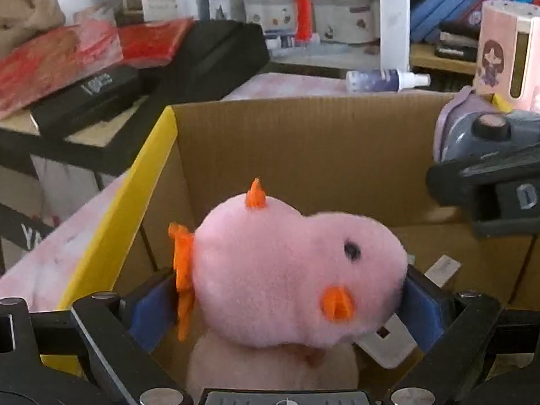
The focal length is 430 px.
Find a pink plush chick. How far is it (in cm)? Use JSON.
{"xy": [273, 274], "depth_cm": 11.7}
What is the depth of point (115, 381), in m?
0.062
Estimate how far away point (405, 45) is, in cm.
58.0
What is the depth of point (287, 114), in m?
0.294
